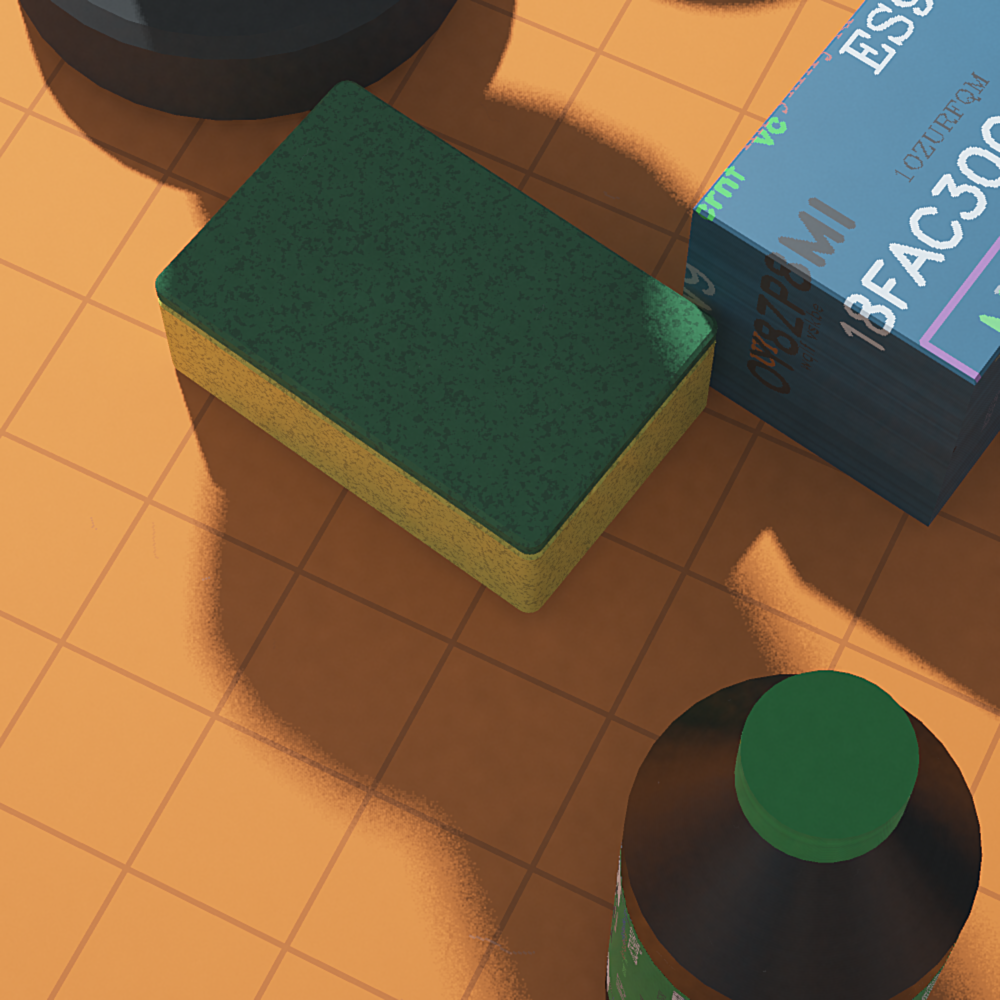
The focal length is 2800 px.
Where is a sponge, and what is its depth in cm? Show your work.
Position in the image: (437, 342)
Endpoints: (233, 194), (643, 482)
Size in the image = sqrt((643 - 233)^2 + (482 - 194)^2) = 501 px
True size: about 11.6 cm
Distance = focal length * true size / size in the image = 2800 * 11.6 / 501 = 64.8 cm
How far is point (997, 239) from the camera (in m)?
0.606
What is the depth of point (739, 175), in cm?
61.3
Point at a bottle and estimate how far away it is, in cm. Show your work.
Position in the image: (793, 850)
Endpoints: (623, 835), (980, 835)
Size in the image = 980 - 623 = 357 px
True size: about 6.5 cm
Distance = focal length * true size / size in the image = 2800 * 6.5 / 357 = 51.0 cm
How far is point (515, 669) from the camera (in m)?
0.644
